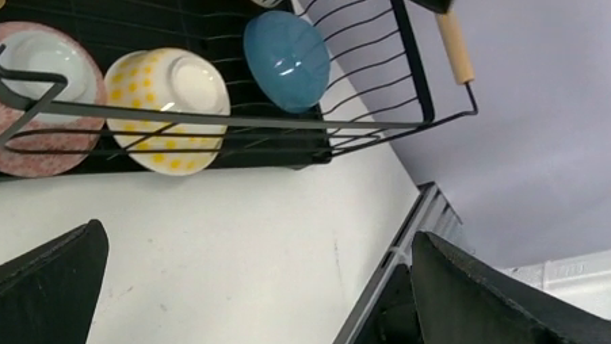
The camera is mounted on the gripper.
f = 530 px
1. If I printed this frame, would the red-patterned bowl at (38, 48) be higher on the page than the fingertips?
Yes.
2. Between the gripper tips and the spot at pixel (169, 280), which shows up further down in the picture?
The spot at pixel (169, 280).
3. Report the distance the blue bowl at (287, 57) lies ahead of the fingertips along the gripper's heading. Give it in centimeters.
36.5 centimeters.
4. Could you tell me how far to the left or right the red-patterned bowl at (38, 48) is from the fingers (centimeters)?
Left: 15.8 centimeters.
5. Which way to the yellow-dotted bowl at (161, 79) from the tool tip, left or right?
Left.
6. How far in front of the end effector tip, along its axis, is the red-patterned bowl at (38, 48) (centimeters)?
20.9 centimeters.
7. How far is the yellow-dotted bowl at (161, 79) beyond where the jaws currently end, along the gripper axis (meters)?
0.250 meters.
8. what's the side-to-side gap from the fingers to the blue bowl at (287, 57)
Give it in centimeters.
Right: 1.1 centimeters.
